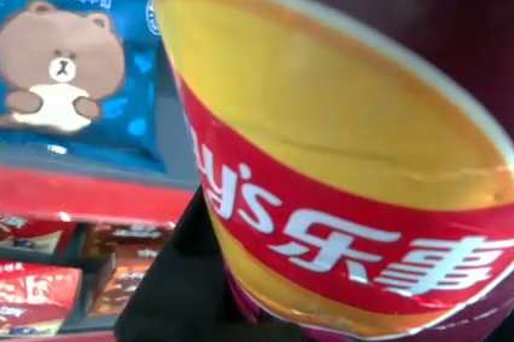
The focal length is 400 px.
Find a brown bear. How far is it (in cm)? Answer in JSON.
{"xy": [58, 53], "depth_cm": 28.0}
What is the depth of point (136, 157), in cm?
35.6
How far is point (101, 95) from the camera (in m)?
0.303
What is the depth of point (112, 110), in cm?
31.3
